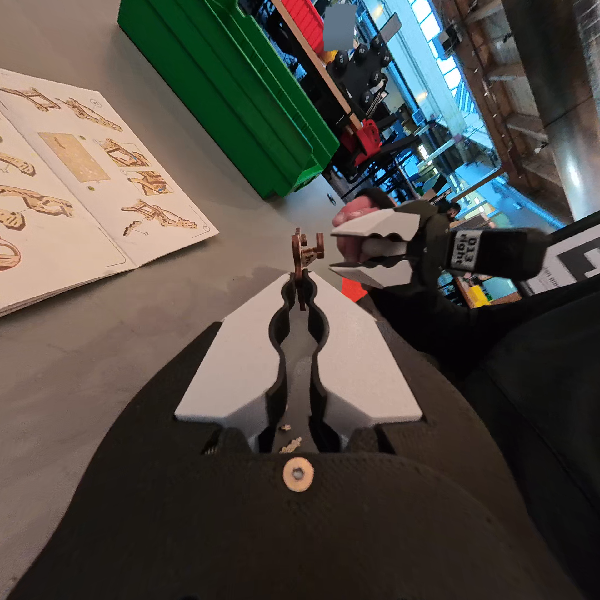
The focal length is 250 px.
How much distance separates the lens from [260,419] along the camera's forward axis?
70mm

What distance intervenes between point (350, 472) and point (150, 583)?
0.035m

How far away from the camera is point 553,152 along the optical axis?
139.08 inches

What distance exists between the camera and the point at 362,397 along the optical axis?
68 mm

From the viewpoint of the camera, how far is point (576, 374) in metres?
0.221

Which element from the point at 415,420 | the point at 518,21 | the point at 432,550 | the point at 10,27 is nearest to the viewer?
the point at 432,550

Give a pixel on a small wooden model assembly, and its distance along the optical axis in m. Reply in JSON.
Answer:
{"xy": [304, 251], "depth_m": 0.136}

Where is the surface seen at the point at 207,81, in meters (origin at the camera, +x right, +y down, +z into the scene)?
(-0.114, -0.269, 0.310)

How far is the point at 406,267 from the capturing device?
251mm

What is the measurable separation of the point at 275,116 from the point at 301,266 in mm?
265

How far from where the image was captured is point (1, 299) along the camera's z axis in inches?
4.68

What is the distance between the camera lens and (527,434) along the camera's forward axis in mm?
213

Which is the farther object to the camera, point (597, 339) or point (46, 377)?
point (597, 339)

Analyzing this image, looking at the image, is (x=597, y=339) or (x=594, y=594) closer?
(x=594, y=594)

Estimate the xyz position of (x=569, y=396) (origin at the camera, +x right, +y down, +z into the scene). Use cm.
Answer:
(22.7, 8.2, 21.2)

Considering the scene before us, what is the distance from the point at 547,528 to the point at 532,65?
4693 mm

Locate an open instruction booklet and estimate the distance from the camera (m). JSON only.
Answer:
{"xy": [81, 194], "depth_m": 0.176}

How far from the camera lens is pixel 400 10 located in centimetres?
474.1

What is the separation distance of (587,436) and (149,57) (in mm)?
588
